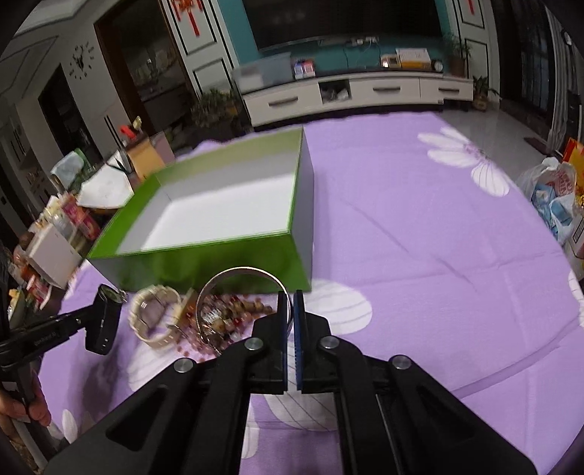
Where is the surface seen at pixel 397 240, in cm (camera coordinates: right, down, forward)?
(10.5, 0.3, 21.3)

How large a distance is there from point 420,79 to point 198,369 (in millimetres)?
2101

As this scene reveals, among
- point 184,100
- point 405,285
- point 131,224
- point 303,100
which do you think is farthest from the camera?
point 184,100

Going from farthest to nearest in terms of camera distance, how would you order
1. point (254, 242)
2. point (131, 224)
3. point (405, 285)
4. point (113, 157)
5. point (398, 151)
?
1. point (113, 157)
2. point (398, 151)
3. point (131, 224)
4. point (405, 285)
5. point (254, 242)

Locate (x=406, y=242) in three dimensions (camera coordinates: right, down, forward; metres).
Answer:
(0.113, 0.005, 0.208)

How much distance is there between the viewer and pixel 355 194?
27.8 cm

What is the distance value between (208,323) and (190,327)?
0.080 feet

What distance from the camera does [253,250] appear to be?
15.9cm

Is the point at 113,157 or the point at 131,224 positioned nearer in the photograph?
the point at 131,224

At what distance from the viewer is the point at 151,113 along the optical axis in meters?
2.353

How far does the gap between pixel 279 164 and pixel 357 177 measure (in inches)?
4.50

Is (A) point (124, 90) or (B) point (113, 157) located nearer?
(B) point (113, 157)

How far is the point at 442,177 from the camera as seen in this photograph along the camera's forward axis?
0.261 m

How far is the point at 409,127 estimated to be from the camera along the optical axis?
38.9 centimetres

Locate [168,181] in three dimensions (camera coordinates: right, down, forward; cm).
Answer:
(-22.4, -10.1, 36.8)

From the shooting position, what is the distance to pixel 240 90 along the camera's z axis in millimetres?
1536

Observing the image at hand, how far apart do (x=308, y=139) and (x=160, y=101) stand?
11.039 ft

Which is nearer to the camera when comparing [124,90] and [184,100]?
[124,90]

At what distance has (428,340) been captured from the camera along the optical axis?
0.139m

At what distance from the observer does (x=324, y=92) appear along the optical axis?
1.561 meters

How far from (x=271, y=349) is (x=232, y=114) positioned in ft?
6.832

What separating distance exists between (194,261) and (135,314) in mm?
93

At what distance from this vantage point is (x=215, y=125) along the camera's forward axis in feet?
5.470
